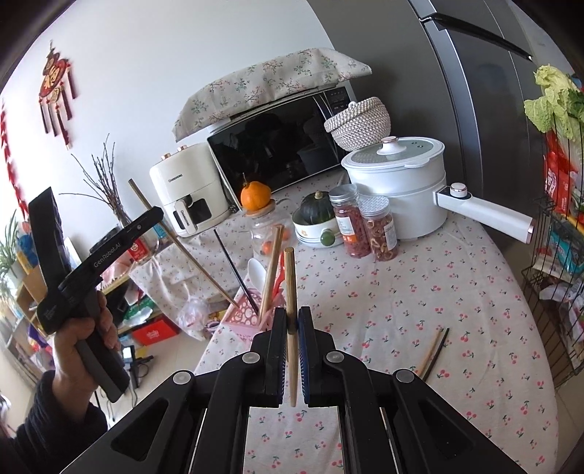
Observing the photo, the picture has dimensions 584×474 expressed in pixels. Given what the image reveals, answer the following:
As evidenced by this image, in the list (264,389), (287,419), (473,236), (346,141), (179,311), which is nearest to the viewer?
(264,389)

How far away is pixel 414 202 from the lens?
371mm

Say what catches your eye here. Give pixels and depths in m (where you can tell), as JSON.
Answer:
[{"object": "basket", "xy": [241, 317], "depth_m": 0.342}, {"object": "black chopstick", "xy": [233, 267]}, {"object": "white spoon", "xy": [257, 272], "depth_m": 0.336}, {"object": "single wooden chopstick", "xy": [290, 277]}, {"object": "squash", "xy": [314, 219], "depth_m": 0.519}, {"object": "long handle", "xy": [492, 213]}]

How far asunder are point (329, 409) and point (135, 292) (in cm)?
100.4

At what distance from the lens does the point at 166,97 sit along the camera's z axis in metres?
0.66

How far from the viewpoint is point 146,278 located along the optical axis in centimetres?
73.5

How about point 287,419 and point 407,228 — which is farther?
point 407,228

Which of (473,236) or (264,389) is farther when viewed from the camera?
(473,236)

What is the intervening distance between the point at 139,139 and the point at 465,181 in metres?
1.23

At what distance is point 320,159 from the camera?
64.4cm

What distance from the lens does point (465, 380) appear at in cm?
18.7

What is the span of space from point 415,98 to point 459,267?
52.7cm

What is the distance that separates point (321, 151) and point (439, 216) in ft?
1.32

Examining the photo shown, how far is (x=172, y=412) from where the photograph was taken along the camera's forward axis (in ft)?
0.15

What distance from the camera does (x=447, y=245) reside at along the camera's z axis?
38.0 cm

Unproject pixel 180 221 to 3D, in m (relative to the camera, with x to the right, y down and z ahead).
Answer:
(-0.389, -0.120, 0.699)

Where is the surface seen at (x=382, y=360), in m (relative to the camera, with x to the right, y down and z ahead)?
(0.123, 0.144, 0.271)

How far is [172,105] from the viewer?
0.69m
